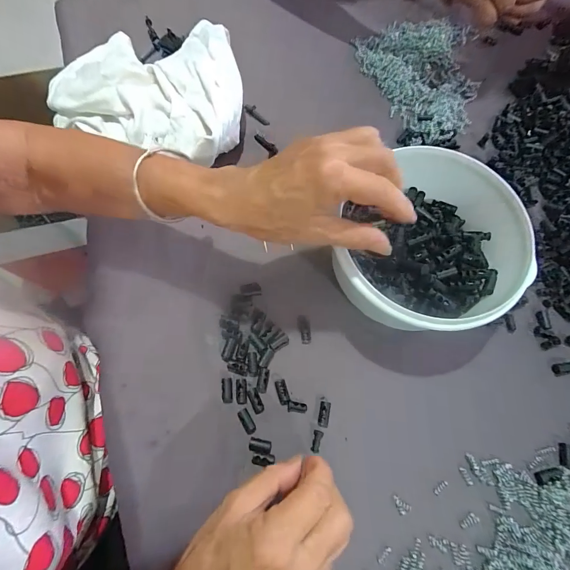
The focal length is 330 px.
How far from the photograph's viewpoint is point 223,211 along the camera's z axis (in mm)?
229

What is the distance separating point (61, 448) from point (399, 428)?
281 millimetres

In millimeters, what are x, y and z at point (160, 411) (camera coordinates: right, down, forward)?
(-107, 109, 284)

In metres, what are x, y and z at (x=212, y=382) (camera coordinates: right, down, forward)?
(-0.065, 0.087, 0.297)

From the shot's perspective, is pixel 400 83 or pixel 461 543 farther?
pixel 400 83

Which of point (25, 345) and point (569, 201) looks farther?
point (569, 201)

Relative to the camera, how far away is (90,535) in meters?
0.297

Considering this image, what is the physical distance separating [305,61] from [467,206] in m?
0.333

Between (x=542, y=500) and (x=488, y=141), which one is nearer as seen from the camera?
(x=542, y=500)

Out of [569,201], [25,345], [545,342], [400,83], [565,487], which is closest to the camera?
[25,345]

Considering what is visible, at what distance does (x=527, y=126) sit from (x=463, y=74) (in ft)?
0.347

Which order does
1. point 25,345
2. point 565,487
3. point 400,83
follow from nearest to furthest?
point 25,345
point 565,487
point 400,83

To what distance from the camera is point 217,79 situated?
34.0 centimetres

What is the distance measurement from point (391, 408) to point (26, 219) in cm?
62.7

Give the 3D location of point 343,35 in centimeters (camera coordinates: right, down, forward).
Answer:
(7.8, -33.6, 44.5)

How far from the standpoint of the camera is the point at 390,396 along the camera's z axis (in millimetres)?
300

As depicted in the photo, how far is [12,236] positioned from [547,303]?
0.766m

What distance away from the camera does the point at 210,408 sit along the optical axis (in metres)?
0.291

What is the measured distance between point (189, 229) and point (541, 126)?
1.360 ft

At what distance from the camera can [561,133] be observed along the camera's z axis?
371mm

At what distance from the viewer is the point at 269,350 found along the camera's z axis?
30.2cm

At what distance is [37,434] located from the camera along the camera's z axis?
9.76 inches

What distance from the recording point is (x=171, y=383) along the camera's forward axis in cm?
29.2
